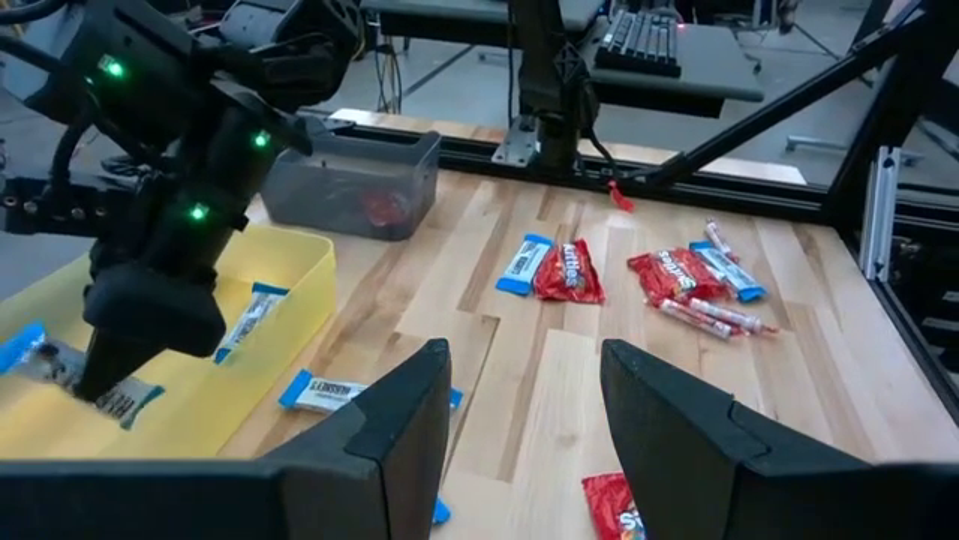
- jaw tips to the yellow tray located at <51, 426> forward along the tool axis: 18.4 centimeters
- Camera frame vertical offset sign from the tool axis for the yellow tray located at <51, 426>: Down
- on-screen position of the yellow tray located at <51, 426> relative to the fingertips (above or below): Below
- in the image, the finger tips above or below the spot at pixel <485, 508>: Above
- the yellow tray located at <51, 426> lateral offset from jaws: 31.5 centimeters to the left
